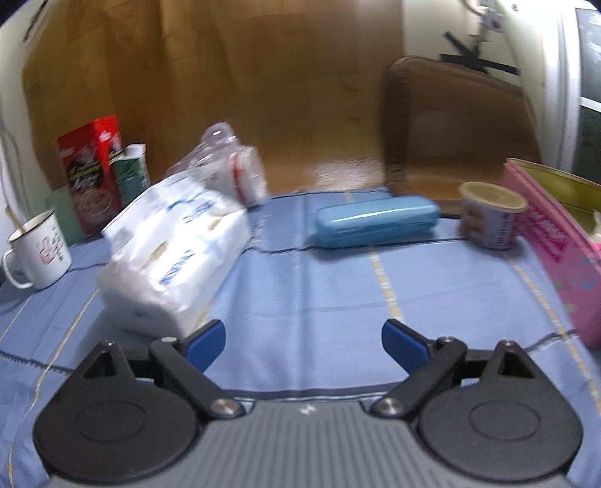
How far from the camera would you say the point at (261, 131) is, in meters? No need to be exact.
0.44
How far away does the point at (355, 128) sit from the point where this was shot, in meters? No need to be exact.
0.45
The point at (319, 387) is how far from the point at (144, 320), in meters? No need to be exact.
0.14
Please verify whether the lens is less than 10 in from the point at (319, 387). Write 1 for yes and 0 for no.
1
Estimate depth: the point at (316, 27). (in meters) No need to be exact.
0.34
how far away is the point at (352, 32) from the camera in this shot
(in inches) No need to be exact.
14
